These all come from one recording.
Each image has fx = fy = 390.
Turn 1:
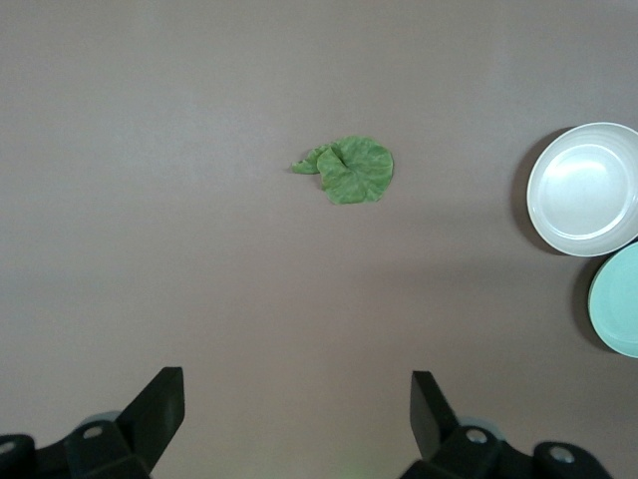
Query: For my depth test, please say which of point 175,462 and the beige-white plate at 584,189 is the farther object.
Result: point 175,462
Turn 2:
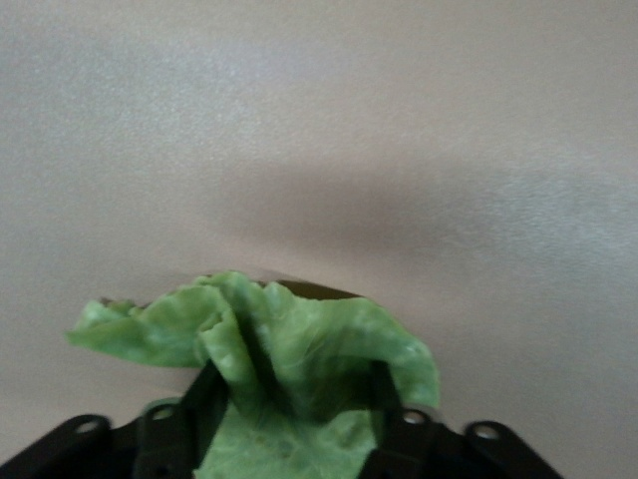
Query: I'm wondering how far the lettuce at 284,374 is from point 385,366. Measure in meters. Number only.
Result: 0.040
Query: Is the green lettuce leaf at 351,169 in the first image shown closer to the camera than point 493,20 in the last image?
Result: no
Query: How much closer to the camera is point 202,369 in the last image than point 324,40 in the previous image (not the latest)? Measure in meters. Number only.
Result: 0.410
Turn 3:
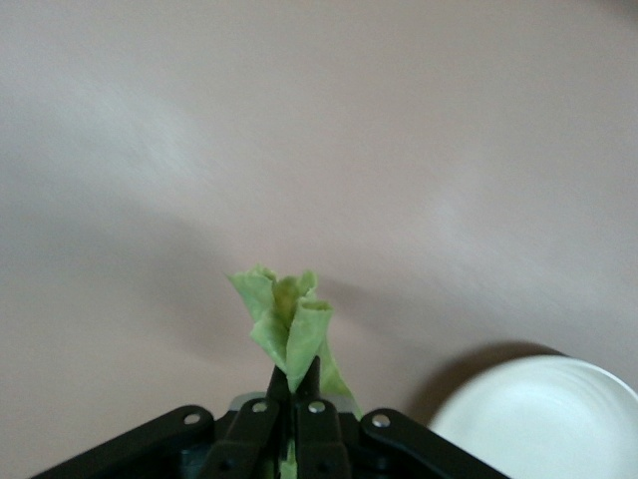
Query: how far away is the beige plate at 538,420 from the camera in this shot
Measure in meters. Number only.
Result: 0.306
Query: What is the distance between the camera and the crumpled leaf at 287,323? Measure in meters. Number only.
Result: 0.149
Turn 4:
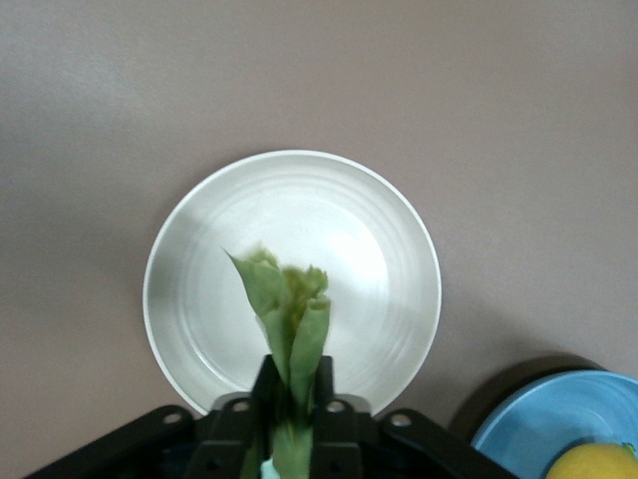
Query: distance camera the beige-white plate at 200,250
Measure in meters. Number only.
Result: 0.254
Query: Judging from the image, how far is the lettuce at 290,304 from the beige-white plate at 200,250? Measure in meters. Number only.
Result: 0.131
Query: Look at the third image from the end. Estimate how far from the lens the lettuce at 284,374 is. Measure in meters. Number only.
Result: 0.131
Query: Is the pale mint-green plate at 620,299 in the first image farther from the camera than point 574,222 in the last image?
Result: yes
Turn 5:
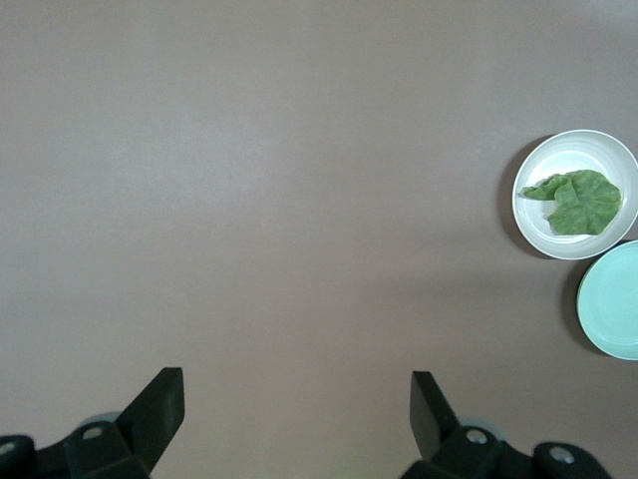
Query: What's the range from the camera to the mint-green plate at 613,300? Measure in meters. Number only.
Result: 0.624
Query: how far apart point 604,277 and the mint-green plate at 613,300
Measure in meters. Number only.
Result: 0.044
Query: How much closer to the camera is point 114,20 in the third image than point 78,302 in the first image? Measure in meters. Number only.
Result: 0.369
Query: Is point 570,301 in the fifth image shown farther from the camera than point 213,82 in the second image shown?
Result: yes
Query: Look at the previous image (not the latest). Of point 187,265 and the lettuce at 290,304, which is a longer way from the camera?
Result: point 187,265
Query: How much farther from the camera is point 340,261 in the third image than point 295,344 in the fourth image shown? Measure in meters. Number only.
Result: 0.158
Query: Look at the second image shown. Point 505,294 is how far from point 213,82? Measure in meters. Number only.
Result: 0.130
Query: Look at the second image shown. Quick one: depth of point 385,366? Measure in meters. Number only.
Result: 0.146
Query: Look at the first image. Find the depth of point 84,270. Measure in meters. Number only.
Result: 0.629
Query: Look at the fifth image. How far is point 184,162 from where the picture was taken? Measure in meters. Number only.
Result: 0.613
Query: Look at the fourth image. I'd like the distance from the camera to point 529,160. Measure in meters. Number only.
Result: 0.286
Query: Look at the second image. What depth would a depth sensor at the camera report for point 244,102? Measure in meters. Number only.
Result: 0.131
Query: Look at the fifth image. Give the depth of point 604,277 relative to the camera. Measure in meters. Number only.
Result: 0.616
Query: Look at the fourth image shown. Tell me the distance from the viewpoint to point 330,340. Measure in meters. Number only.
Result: 0.275
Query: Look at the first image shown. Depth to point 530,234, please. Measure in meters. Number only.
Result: 0.607
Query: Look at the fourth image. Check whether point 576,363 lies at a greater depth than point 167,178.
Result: yes
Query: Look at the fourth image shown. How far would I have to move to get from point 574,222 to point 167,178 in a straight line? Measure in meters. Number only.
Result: 0.303
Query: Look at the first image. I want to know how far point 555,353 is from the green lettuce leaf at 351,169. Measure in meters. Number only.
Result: 0.460
